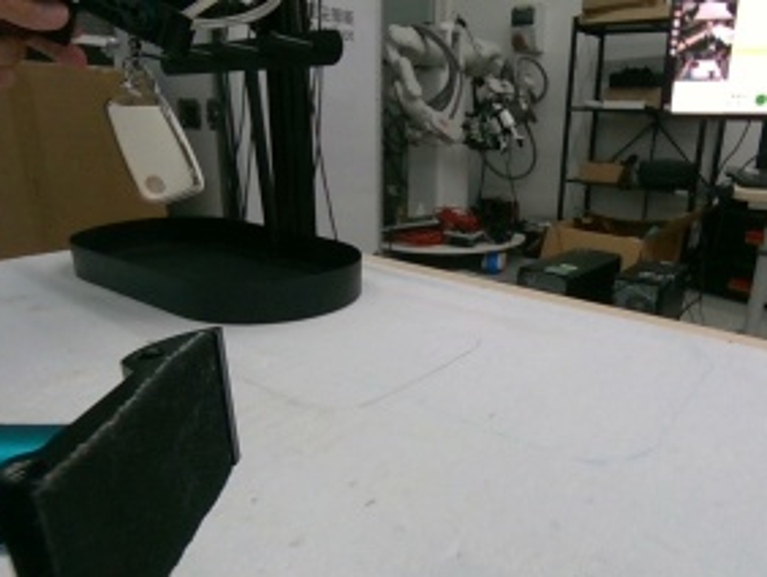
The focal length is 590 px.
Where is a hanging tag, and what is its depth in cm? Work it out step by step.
Position in the image: (153, 151)
Edges: (117, 145), (178, 117)
Span in pixels = √((178 - 117)² + (145 - 117)²) = 67 px
Physical span ≈ 4.2 cm
Distance = focal length · physical span / span in pixels = 590 · 4.2 / 67 = 37.0 cm
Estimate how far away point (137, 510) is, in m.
0.066
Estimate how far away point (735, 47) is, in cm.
147.9
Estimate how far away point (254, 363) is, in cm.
34.7
